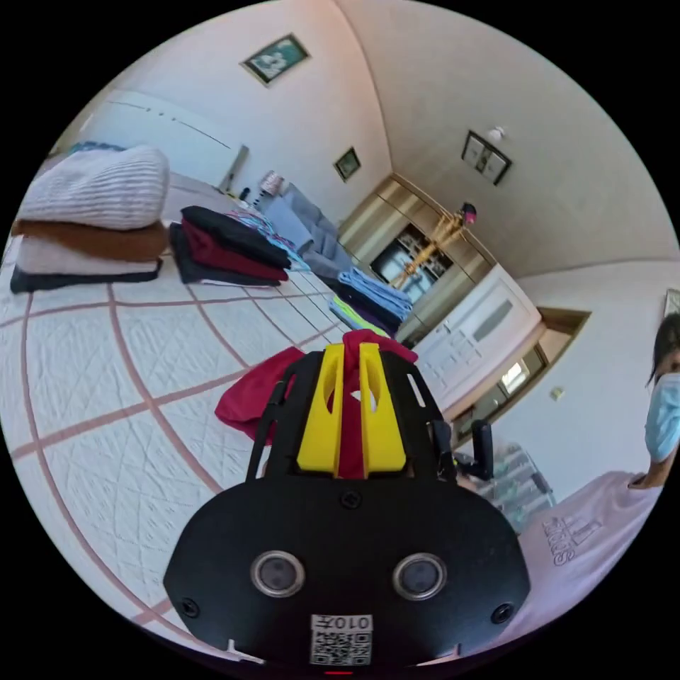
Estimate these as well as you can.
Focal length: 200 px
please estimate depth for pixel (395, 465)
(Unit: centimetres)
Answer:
6.0
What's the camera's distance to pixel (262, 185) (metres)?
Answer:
1.725
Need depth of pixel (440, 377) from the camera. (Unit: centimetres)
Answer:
242.5
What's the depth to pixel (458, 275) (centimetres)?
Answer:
343.0
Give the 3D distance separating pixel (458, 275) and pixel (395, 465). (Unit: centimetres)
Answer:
433.4
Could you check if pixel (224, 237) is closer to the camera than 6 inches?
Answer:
no
